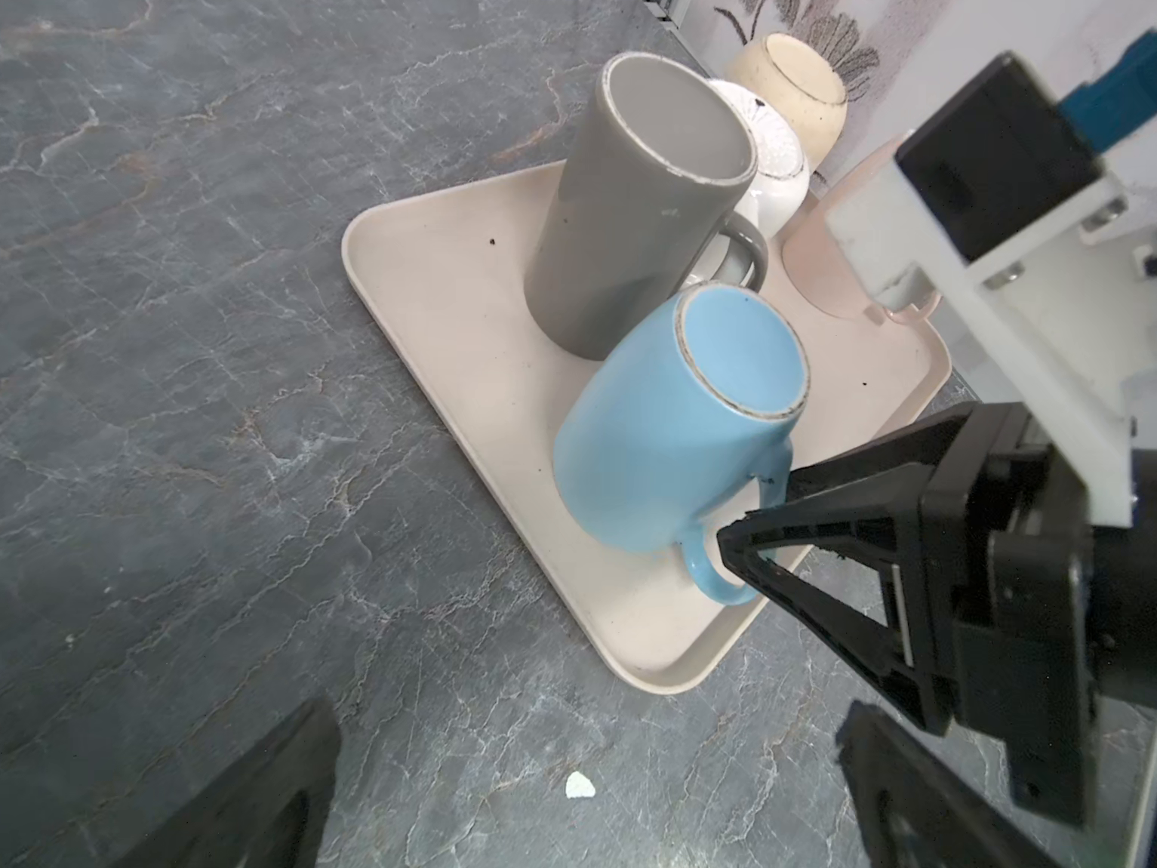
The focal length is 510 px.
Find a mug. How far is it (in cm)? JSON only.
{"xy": [680, 420], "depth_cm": 17.6}
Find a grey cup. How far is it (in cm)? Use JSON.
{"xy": [660, 166], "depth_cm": 19.4}
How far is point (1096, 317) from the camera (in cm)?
11.3
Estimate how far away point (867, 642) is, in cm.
15.1
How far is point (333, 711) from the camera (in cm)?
18.2
